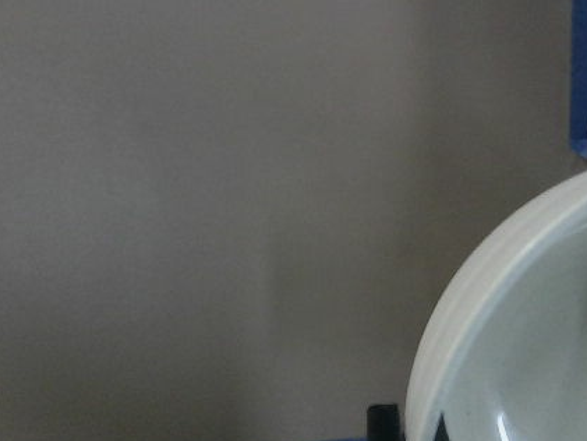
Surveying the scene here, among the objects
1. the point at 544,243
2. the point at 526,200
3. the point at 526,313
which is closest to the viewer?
the point at 544,243

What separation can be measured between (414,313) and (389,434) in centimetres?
8.1

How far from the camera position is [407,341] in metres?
0.219

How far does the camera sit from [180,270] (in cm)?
21.0

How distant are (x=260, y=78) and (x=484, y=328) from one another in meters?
0.104

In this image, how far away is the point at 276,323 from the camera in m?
0.214

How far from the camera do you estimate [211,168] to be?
8.14 inches

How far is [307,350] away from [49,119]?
0.108 metres

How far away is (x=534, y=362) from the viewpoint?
0.200m

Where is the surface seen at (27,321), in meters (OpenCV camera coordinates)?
(-0.082, 0.031, 0.208)

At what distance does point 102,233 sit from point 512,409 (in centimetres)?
14.0

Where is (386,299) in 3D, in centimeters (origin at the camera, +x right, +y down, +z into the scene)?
(3.2, 2.7, 21.7)

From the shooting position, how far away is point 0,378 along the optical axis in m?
0.209

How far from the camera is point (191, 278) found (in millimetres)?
210

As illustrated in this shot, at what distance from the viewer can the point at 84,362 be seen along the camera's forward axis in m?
0.211

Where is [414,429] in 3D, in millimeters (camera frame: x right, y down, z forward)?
(27, 46, 140)

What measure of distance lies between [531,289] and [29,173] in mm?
157

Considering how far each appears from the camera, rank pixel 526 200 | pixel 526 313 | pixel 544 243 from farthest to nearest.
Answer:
1. pixel 526 200
2. pixel 526 313
3. pixel 544 243

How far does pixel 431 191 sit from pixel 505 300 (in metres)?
0.044

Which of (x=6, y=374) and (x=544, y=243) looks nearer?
(x=544, y=243)

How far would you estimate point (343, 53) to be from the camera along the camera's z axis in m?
0.206

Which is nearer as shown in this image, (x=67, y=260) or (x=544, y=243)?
(x=544, y=243)
